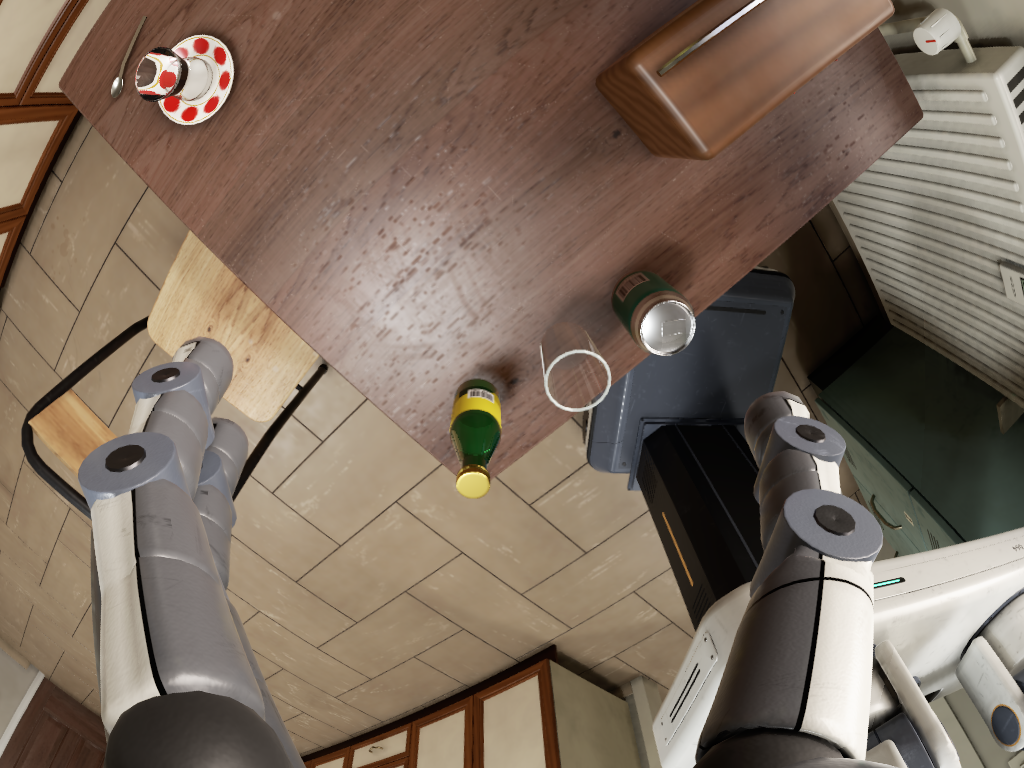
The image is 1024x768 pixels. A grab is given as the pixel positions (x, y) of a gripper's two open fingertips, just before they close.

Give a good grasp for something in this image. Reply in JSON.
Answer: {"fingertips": [[534, 382], [612, 354]]}

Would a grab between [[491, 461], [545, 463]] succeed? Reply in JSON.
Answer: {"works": false, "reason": "finger_hits_object"}

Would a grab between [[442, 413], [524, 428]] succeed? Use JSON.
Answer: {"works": false, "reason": "misses"}

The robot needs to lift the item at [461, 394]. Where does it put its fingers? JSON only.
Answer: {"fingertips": [[446, 458], [501, 460]]}

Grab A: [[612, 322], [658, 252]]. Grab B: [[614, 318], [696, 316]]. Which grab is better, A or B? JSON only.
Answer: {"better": "B", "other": "slips"}

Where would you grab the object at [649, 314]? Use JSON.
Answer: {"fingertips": [[624, 345], [688, 285]]}

